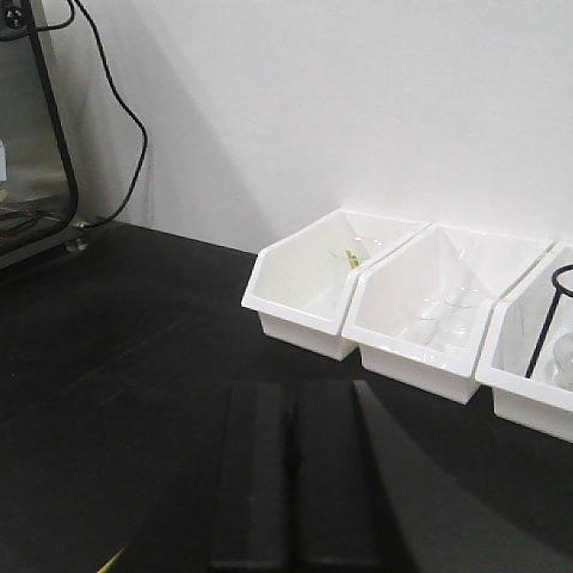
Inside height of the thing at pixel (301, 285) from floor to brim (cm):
9.6
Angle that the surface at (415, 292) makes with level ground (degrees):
86
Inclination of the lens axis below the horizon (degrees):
26
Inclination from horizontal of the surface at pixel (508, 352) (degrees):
82
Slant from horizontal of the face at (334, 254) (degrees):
80
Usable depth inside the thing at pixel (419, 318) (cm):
10.0
